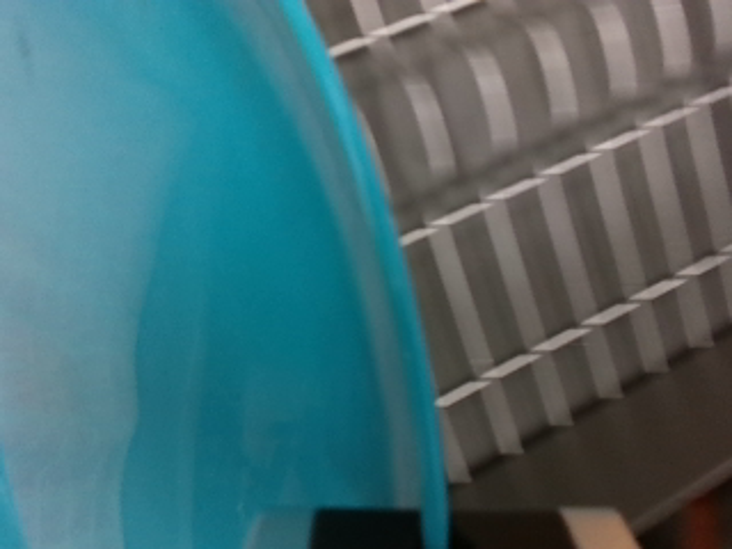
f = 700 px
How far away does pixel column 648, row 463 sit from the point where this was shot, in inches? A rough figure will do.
12 in.
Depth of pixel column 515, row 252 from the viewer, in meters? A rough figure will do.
0.36 m from the camera.
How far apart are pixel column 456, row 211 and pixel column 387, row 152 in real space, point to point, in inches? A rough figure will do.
I get 2 in.
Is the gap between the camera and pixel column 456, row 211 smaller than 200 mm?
no
